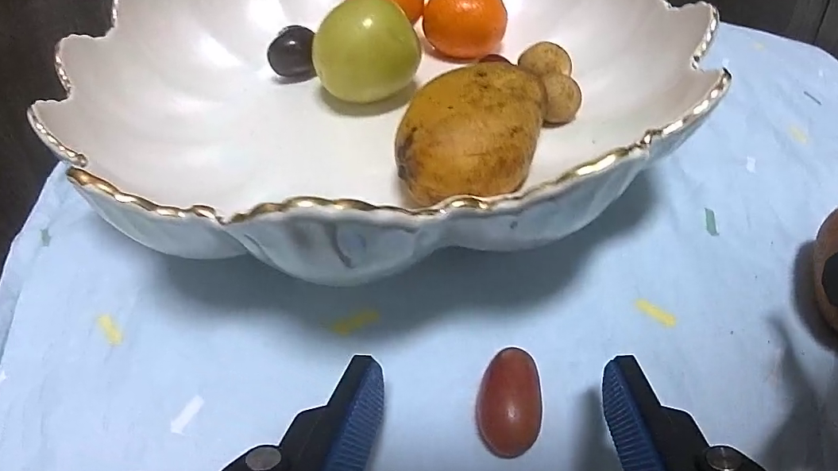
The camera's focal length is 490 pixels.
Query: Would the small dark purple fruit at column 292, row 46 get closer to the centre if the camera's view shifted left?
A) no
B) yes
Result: B
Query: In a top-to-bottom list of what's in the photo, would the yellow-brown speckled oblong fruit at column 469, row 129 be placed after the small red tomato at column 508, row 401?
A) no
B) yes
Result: A
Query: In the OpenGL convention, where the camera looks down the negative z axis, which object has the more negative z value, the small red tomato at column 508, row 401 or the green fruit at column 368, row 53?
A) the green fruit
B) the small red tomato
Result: A
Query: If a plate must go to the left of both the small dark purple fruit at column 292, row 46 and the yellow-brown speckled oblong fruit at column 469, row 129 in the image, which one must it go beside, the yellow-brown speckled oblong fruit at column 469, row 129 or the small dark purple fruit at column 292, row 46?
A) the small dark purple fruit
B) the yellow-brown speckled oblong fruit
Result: A
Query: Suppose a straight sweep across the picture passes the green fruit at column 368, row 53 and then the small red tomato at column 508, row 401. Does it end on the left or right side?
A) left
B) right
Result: B
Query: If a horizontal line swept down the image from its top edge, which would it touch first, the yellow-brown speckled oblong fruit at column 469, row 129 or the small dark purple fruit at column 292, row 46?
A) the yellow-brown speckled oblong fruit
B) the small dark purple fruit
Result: B
